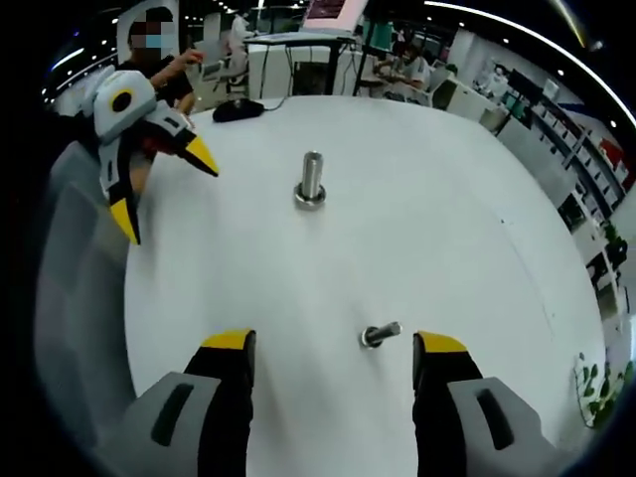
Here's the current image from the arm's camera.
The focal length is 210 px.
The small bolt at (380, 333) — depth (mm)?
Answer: 139 mm.
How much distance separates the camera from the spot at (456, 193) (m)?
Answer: 0.304 m.
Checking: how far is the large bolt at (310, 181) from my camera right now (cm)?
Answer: 20.7 cm.
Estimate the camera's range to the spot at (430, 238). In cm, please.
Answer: 24.1 cm.
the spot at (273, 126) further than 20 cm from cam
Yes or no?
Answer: Yes.
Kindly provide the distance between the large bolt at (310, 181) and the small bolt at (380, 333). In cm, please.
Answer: 15.5 cm.
